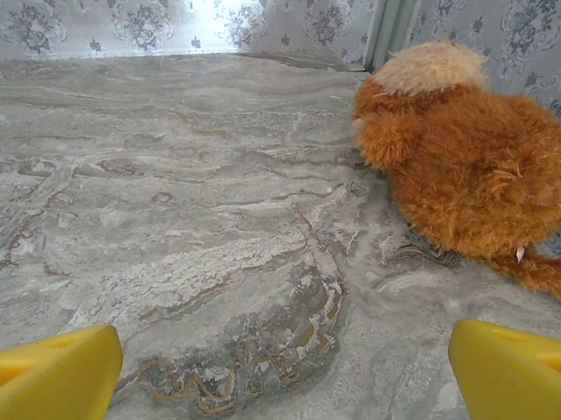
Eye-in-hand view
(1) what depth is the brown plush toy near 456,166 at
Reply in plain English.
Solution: The picture puts the brown plush toy near 456,166 at a depth of 18.5 cm.
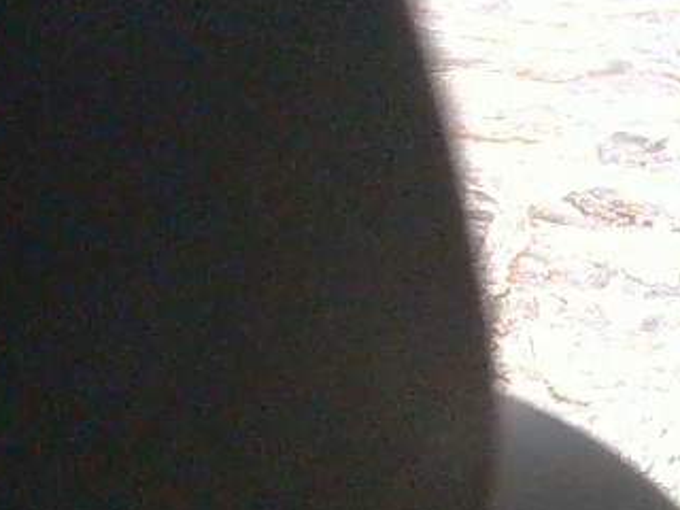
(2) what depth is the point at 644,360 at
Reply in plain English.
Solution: The picture puts the point at 644,360 at a depth of 32.2 cm.
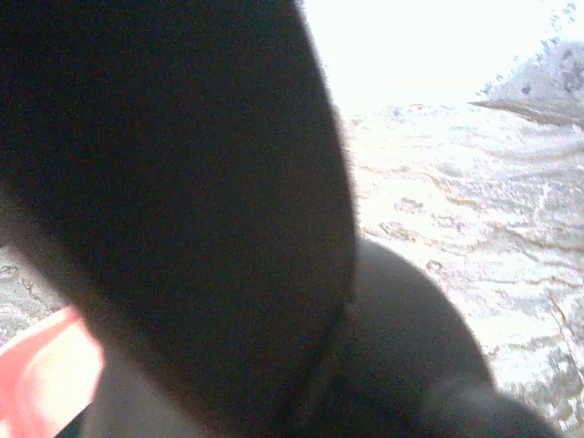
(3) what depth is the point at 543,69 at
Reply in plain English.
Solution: The picture puts the point at 543,69 at a depth of 45.2 cm.
